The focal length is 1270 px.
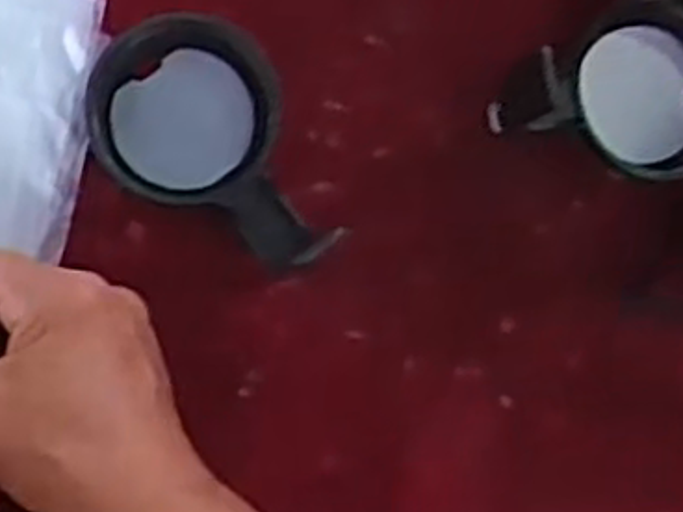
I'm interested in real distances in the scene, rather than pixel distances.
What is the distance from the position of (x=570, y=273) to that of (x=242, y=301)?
13.2 cm

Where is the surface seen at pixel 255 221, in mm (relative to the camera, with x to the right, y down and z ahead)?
(-31, -12, 464)

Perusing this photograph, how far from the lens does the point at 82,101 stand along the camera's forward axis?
1.591 ft

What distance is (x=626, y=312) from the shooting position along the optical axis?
52.1 cm

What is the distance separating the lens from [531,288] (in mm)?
516

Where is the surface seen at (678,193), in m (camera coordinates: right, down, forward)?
(0.135, -0.025, 0.525)

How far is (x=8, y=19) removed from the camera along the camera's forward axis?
481mm

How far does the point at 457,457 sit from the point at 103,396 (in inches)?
6.82

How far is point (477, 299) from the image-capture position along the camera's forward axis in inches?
20.28

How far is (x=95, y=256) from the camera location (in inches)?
19.09

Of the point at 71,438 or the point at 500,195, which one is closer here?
the point at 71,438

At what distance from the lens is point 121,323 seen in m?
0.411

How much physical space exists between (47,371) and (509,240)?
8.09 inches

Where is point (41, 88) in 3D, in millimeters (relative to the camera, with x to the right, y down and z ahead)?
(-114, -64, 484)

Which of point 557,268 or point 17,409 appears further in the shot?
point 557,268

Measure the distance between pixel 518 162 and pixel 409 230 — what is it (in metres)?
0.051

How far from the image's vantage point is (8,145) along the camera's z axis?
478 mm

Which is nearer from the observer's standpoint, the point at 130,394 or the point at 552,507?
the point at 130,394

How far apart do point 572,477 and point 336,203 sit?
0.146m

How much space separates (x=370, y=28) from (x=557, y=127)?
8.3cm

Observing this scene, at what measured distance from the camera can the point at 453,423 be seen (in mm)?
512
